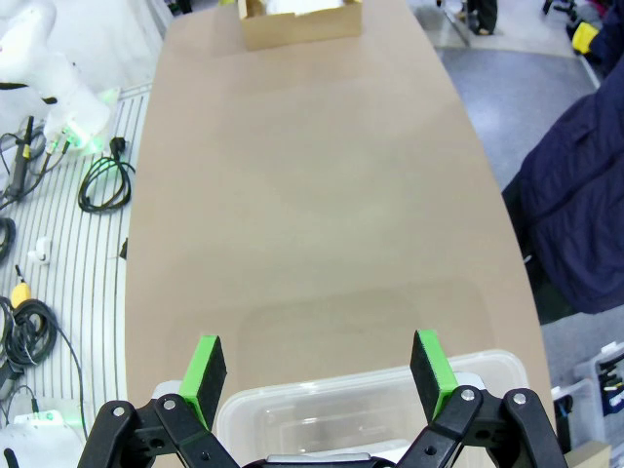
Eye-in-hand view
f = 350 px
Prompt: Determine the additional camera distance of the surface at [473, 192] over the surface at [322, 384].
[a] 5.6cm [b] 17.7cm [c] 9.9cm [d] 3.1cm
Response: b

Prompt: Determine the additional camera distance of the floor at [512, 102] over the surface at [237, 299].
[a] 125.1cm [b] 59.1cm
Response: a

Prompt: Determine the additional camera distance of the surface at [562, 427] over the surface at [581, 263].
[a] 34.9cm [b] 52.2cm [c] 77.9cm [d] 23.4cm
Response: b

